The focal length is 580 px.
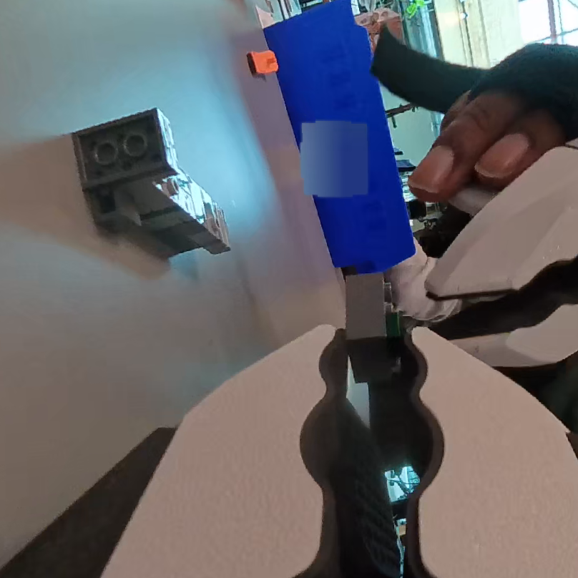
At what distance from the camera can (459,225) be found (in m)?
0.228

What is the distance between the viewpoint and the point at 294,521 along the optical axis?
0.074 meters

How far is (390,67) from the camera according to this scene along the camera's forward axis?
0.952 feet

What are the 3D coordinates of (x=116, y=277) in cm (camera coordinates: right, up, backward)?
(-4.5, 0.1, -16.9)

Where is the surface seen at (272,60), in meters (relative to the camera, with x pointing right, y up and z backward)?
(-0.006, 0.188, -0.533)

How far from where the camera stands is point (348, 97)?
643mm

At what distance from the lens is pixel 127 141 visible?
0.550 feet

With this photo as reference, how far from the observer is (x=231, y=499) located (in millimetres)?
79

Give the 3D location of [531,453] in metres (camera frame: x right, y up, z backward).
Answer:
(0.038, -0.026, -0.082)

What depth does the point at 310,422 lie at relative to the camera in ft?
0.309

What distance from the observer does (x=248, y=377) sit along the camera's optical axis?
0.353 feet

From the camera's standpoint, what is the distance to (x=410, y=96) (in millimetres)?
288
